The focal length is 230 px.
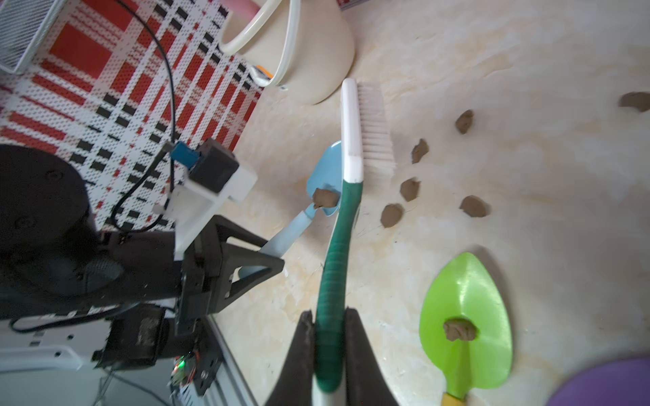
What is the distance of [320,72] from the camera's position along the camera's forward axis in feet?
1.350

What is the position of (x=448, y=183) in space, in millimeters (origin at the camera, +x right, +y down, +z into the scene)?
(139, -17, 262)

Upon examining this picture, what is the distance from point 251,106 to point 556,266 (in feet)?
2.509

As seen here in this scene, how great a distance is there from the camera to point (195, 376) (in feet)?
1.328

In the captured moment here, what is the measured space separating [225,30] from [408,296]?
51.5cm

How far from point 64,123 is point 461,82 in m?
0.738

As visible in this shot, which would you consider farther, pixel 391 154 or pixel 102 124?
pixel 102 124

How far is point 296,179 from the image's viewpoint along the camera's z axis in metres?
0.440

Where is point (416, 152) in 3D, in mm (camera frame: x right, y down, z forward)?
(116, -56, 293)

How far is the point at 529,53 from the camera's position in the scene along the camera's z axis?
0.256 metres

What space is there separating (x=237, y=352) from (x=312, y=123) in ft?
1.351

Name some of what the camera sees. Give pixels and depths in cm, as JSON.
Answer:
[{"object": "brush", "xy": [351, 122], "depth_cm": 13.3}, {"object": "green trowel", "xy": [468, 282], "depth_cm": 21.2}, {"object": "loose lumps", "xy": [409, 190], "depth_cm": 28.6}]

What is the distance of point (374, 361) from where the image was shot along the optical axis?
2.76 inches

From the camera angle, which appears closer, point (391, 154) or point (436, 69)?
point (391, 154)

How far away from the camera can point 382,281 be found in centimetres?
27.1

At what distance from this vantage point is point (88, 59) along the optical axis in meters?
0.469

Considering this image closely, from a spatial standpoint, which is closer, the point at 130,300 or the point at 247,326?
the point at 130,300

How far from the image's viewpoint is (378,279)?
0.903ft
